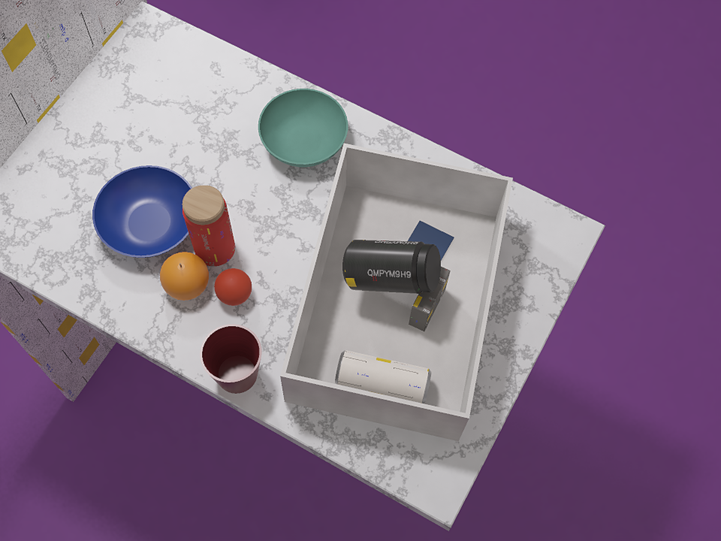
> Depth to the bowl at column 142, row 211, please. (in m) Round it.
Roughly 1.5m
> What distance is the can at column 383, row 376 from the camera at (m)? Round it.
Roughly 1.4m
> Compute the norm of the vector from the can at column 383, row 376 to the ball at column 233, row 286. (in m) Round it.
Roughly 0.3m
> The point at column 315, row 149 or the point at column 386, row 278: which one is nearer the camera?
The point at column 386, row 278
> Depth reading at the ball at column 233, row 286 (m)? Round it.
Roughly 1.4m
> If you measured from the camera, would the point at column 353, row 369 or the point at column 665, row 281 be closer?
The point at column 353, row 369
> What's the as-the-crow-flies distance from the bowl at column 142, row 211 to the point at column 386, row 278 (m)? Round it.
Roughly 0.4m
